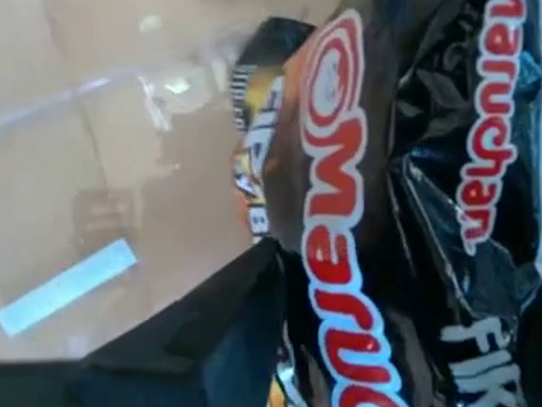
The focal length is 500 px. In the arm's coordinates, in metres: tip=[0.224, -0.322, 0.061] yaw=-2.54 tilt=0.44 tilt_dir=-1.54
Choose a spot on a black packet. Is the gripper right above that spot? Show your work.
Black packet: at (407, 195)
Spot straight below the gripper: (376, 264)
Gap right in the image ≈ -0.009 m (measured parallel to the ground, though from here the point appears right of the landing spot)
Gap up in the image ≈ 0.016 m
Image right, in the arm's axes = (cos(yaw), sin(yaw)) = (cos(-2.54), sin(-2.54)) = (-0.824, -0.566)
Image up, in the arm's axes = (-sin(yaw), cos(yaw)) = (0.566, -0.824)
Move = gap right × image right + gap up × image up = -0.009 × (-0.824, -0.566) + 0.016 × (0.566, -0.824) = (0.016, -0.008) m
Goal = tip + move = (0.224, -0.322) + (0.016, -0.008) = (0.240, -0.330) m
Distance to move = √(0.016² + (-0.008)²) = 0.018 m
Lined up (within 0.02 m)? 0.018 < 0.02, so yes
